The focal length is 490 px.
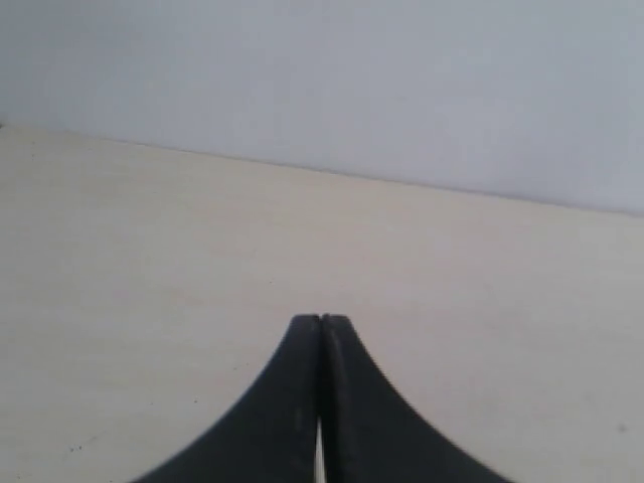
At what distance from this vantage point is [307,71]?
628mm

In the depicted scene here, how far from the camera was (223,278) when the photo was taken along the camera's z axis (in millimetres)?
484

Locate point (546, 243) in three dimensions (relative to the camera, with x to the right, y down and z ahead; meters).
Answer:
(0.293, 0.031, 0.644)

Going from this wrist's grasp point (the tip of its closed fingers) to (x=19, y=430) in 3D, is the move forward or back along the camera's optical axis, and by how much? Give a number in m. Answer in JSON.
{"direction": "forward", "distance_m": 0.212}

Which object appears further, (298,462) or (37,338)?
(37,338)

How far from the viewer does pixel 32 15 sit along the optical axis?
0.589 m

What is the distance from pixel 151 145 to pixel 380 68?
0.324 meters

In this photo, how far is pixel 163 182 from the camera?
604 mm

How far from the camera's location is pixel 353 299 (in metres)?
0.490

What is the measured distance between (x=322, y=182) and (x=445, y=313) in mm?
258

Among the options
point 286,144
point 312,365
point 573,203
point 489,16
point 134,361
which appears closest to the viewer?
point 312,365

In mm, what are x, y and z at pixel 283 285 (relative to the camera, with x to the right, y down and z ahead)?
(-36, 66, 489)

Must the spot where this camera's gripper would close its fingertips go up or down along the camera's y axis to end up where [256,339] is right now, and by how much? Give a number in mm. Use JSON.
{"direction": "down", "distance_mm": 72}

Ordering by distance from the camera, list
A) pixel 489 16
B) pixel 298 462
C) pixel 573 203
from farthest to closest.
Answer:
pixel 573 203 → pixel 489 16 → pixel 298 462

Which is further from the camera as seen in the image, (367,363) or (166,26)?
(166,26)

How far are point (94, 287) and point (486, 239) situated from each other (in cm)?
44.9

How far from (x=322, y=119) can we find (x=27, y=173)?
0.360 m

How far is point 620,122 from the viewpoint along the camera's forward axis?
26.19 inches

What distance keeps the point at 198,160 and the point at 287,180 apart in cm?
12.2

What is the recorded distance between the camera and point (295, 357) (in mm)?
93

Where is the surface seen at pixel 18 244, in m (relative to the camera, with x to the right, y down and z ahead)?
(-0.286, 0.024, 0.475)

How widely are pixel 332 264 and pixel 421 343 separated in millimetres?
127

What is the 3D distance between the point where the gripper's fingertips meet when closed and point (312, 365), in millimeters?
29

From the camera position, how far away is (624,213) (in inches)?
29.54

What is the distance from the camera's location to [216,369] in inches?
15.59

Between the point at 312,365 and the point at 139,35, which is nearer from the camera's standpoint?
the point at 312,365

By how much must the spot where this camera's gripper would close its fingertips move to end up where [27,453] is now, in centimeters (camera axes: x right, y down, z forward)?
(-18.9, 11.8, 20.1)
